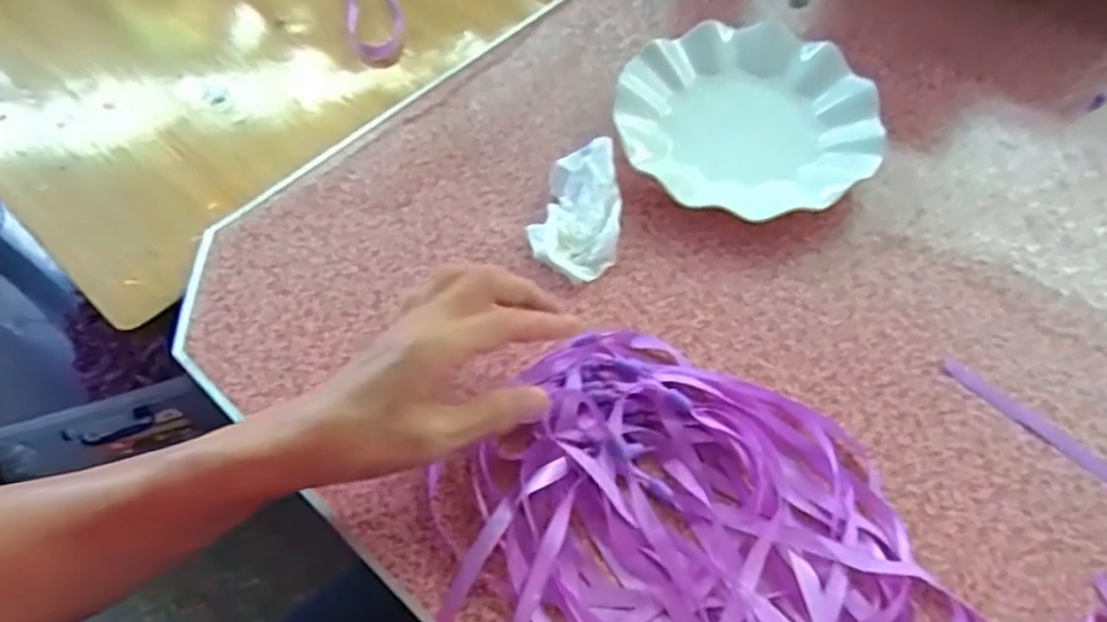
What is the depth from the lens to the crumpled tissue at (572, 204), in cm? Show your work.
Edges: (610, 138), (555, 271)
Real size parallel to the image plane ≈ 9.7 cm
Apparent size = √((610 - 555)² + (271 - 138)²) = 144 px
Focal length ≈ 700 px
Depth = focal length · real size / apparent size = 700 · 9.7 / 144 = 47.2 cm
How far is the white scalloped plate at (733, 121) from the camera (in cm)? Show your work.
Edges: (613, 121), (883, 123)
Real size parallel to the image plane ≈ 19.5 cm
Apparent size = √((883 - 613)² + (123 - 121)²) = 270 px
Depth = focal length · real size / apparent size = 700 · 19.5 / 270 = 50.6 cm
